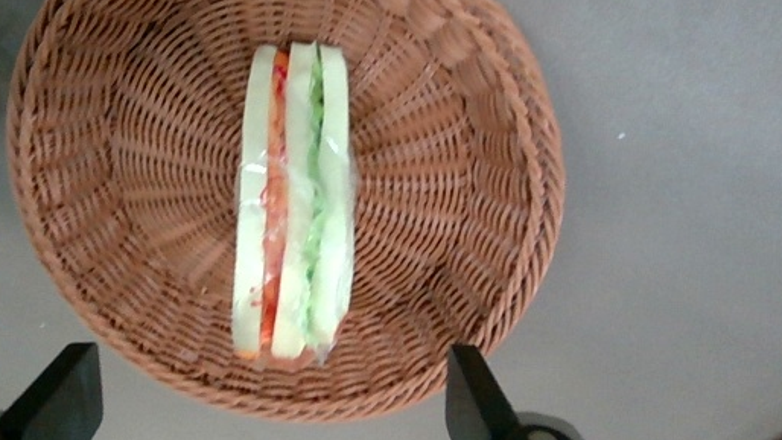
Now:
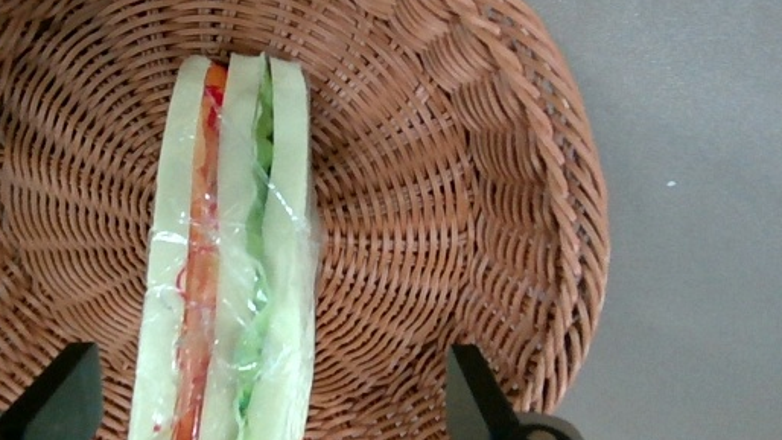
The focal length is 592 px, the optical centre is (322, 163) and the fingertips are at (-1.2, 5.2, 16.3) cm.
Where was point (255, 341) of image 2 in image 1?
[315, 235]
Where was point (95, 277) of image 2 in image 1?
[182, 219]
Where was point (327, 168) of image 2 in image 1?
[361, 126]
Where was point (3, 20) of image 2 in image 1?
[124, 23]
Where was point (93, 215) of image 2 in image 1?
[183, 169]
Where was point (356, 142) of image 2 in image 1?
[382, 107]
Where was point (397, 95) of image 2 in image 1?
[411, 71]
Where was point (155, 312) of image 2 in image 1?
[247, 217]
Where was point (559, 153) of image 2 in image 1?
[524, 106]
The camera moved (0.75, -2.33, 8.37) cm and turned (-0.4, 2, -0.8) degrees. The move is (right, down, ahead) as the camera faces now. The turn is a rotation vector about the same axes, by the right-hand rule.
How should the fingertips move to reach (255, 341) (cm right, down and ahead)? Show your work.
Match in image 1: (315, 235)
Lens distortion: small
With the camera's turn undone = (315, 235) rotated by (0.4, -2, 0.8) degrees = (293, 231)
Disparity in y = 231 - 341 = -110 px
Pixels from centre = 231 - 163 = 68 px
Depth = (focal length * move down - pixels from centre * move ahead) / disparity = (592 * (-2.33) - 68 * 8.37) / (-110) = (-1379.36 - 569.16) / (-110) = -1948.52 / (-110) = 17.7 cm
Right of the camera = (x - centre x) * depth / focal length = (255 - 322) * 17.7 / 592 = -2.0 cm
Down from the camera = (y - centre y) * depth / focal length = (341 - 163) * 17.7 / 592 = 5.3 cm
Offset = (right, down, depth) - fingertips = (-2.0, 5.3, 17.7) - (-1.2, 5.2, 16.3) = (-0.8, 0.1, 1.4) cm
Between the fingers? maybe
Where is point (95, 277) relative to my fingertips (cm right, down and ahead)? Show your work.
Match in image 1: (182, 219)
Lens distortion: small
With the camera's turn undone = (182, 219) rotated by (0.4, -2, 0.8) degrees = (159, 213)
Disparity in x = 159 - 95 = 64 px
Pixels from centre = 159 - 322 = -163 px
Depth = (focal length * move right - pixels from centre * move ahead) / disparity = (592 * 0.75 - (-163) * 8.37) / 64 = (444 - (-1364.31)) / 64 = 1808.31 / 64 = 28.3 cm
Right of the camera = (x - centre x) * depth / focal length = (95 - 322) * 28.3 / 592 = -10.9 cm
Down from the camera = (y - centre y) * depth / focal length = (277 - 163) * 28.3 / 592 = 5.4 cm
Offset = (right, down, depth) - fingertips = (-10.9, 5.4, 28.3) - (-1.2, 5.2, 16.3) = (-9.7, 0.2, 12.0) cm
Between the fingers? no
